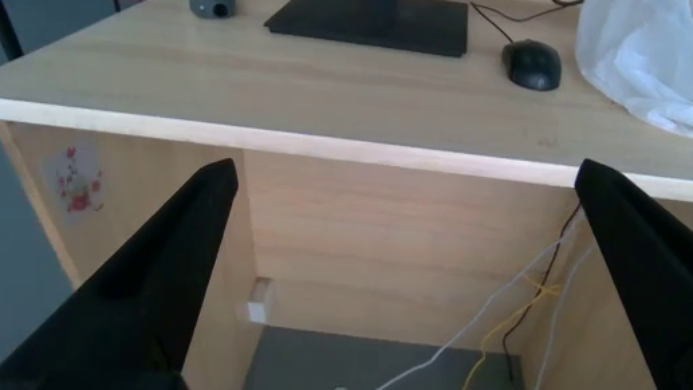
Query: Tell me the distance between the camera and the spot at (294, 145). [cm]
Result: ~33.8 cm
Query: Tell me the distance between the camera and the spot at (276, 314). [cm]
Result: ~128.6 cm
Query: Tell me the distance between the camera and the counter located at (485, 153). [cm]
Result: ~32.5 cm
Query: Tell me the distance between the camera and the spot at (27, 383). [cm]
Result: ~6.5 cm
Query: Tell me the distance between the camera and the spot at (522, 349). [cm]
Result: ~117.4 cm
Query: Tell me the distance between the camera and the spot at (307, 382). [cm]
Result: ~119.1 cm
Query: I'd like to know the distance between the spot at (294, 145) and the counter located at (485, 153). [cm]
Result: ~14.4 cm
